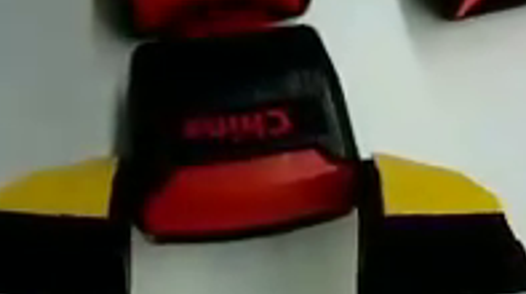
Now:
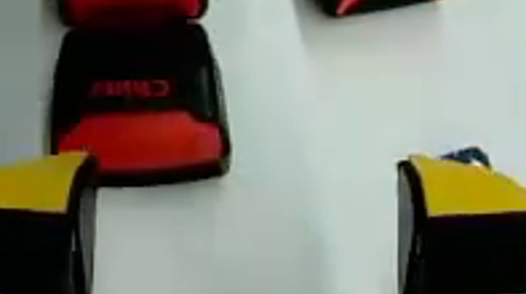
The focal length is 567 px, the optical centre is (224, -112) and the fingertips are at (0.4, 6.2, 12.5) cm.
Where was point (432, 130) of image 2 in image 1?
out of view
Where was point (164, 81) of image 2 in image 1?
[281, 113]
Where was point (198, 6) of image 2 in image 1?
[300, 0]
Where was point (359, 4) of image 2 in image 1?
[481, 3]
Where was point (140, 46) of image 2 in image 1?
[237, 64]
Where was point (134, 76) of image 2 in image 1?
[241, 110]
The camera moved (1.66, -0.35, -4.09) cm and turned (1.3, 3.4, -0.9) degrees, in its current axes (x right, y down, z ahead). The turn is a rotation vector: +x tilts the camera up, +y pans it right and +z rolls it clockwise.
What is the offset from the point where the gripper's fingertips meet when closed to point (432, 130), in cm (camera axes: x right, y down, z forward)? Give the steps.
Same point in image 1: out of view, so can't triangulate
Depth by eye ≈ 17.0 cm
Right of the camera ≈ 7.0 cm
Down from the camera ≈ 8.2 cm
Offset = (right, down, depth) - fingertips = (7.0, 8.2, 17.0) - (0.4, 6.2, 12.5) = (6.6, 2.0, 4.5) cm
Between the fingers? no
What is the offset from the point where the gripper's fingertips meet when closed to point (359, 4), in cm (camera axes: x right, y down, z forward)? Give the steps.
Same point in image 1: (481, 3)
Lens distortion: too large to triangulate
Depth by eye ≈ 19.2 cm
Right of the camera = (x - centre x) * depth / focal length = (359 - 224) * 19.2 / 567 = 4.6 cm
Down from the camera = (y - centre y) * depth / focal length = (4 - (-112)) * 19.2 / 567 = 3.9 cm
Offset = (right, down, depth) - fingertips = (4.6, 3.9, 19.2) - (0.4, 6.2, 12.5) = (4.2, -2.3, 6.7) cm
Between the fingers? no
